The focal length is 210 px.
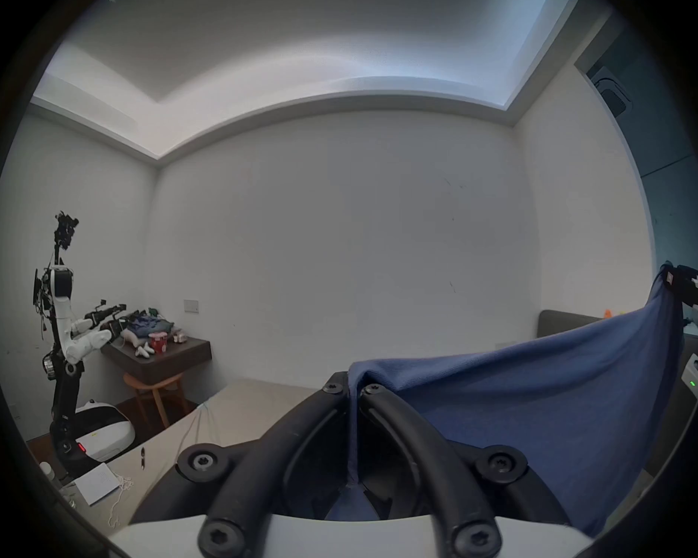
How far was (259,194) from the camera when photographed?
1.29 meters

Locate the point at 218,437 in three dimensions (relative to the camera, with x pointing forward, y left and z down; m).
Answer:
(0.638, 0.575, 0.690)

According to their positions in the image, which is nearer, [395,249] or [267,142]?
[395,249]

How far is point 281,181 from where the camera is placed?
127.5cm

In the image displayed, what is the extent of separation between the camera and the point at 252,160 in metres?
1.32

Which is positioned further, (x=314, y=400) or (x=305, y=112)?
(x=305, y=112)

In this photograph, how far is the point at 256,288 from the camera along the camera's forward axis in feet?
4.18

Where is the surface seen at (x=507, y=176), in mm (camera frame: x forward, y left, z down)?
(1054, -1058, -690)

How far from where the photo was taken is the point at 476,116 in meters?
1.07

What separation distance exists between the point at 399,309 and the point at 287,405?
82.1 centimetres

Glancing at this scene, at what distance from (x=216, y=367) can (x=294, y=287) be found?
91.9 centimetres

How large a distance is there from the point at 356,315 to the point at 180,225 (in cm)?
161.4

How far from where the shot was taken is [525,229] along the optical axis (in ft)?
3.40

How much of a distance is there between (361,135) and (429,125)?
0.48 m

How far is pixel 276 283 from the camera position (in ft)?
4.12

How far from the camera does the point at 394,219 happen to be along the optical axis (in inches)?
46.10

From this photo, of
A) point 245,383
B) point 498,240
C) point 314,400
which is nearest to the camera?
point 314,400

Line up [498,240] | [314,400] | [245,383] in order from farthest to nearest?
[245,383] → [498,240] → [314,400]

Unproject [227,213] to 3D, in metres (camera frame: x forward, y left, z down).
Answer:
(1.324, 0.875, -0.470)

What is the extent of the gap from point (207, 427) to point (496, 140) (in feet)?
8.01

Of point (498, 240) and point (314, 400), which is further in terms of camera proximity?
point (498, 240)

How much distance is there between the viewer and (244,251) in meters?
1.29

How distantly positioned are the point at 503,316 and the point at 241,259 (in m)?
1.71
